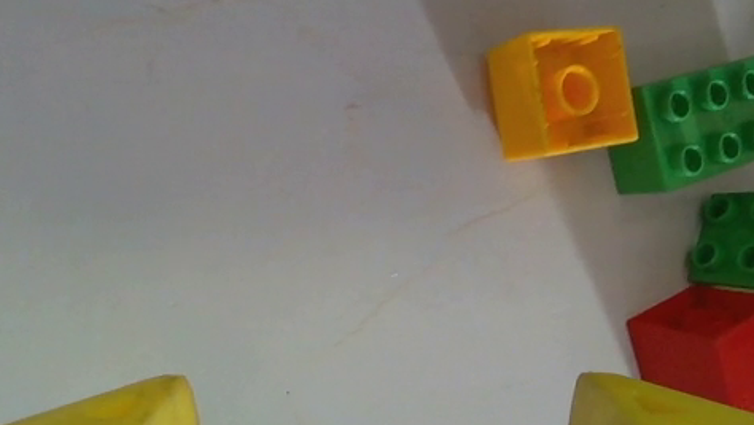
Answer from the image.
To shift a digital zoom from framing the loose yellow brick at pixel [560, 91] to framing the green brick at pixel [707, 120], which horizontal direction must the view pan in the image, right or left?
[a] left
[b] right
[b]
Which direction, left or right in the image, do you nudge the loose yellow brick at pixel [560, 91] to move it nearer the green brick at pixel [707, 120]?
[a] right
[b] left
[a]
